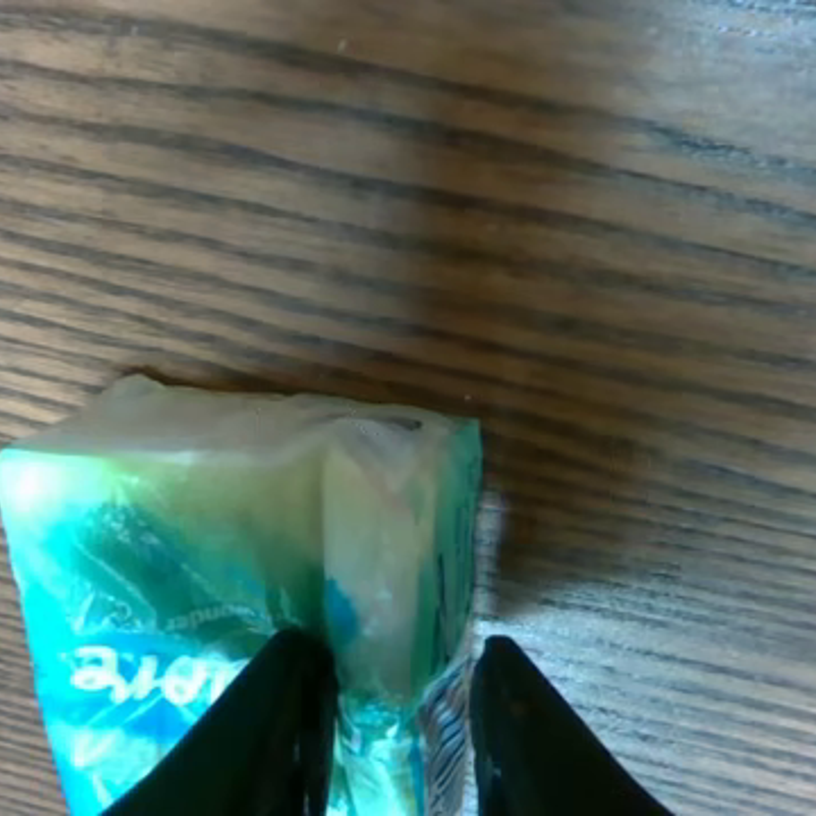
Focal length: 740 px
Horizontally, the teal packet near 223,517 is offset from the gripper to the left.
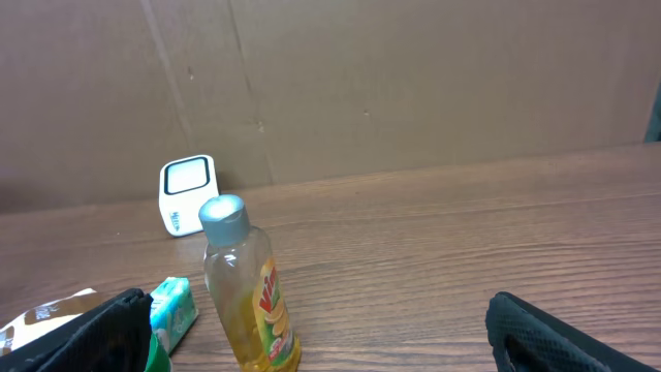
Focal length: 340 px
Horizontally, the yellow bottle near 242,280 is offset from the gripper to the left.
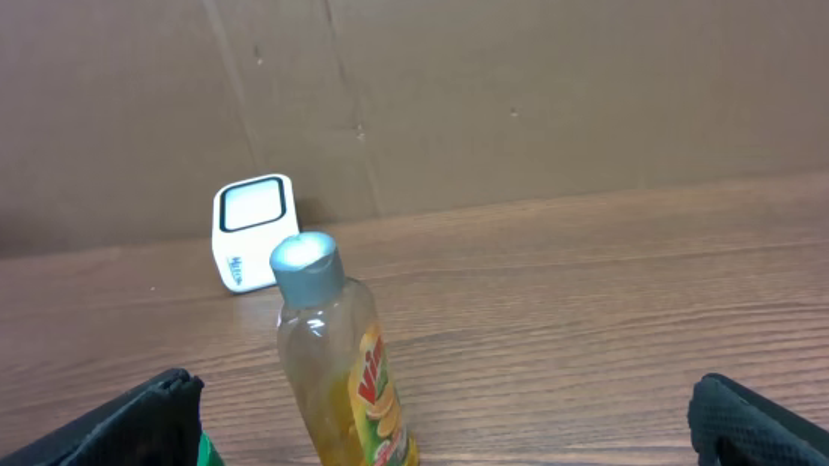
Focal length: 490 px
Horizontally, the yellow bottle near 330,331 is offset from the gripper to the left.
